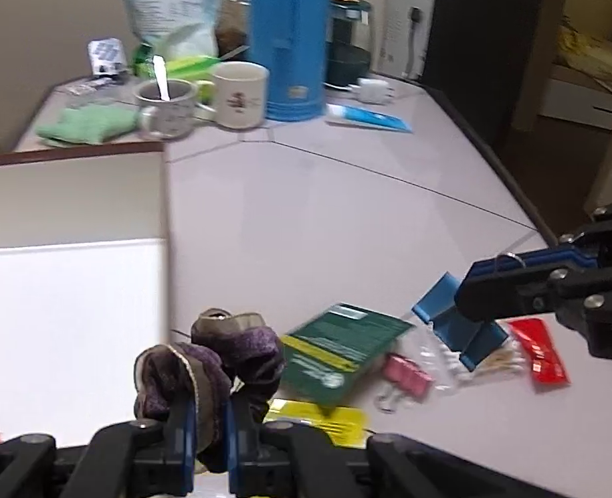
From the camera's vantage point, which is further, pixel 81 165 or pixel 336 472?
pixel 81 165

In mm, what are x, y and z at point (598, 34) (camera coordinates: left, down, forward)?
(-2397, -1694, 3200)

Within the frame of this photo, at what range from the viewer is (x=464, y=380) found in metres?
0.417

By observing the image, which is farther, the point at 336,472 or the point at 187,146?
the point at 187,146

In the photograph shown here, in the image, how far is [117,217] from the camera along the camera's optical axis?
0.472 metres

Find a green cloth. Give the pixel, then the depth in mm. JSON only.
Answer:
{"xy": [87, 126], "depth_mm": 637}

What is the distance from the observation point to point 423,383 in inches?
15.38

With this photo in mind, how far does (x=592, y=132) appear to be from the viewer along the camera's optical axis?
10.118 ft

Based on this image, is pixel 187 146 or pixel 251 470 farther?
pixel 187 146

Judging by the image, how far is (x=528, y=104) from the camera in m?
2.807

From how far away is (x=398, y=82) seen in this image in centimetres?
96.2

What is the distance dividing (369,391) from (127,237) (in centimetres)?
28.7

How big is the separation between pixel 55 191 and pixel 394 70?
1054 millimetres

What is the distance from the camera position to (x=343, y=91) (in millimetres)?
865

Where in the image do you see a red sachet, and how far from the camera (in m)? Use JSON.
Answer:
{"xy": [542, 351], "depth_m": 0.431}

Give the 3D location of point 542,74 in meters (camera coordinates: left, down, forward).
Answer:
(-1.501, -1.071, 2.708)

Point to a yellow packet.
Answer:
[314, 421]

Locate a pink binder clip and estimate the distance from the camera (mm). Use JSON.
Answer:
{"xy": [408, 381], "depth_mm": 396}

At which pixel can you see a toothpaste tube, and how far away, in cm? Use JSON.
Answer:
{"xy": [368, 118], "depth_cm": 76.3}

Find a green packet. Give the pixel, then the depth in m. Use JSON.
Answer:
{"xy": [341, 351], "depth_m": 0.390}

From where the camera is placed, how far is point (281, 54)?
0.691m

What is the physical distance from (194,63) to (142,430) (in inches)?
29.10

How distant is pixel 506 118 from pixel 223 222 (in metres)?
0.950
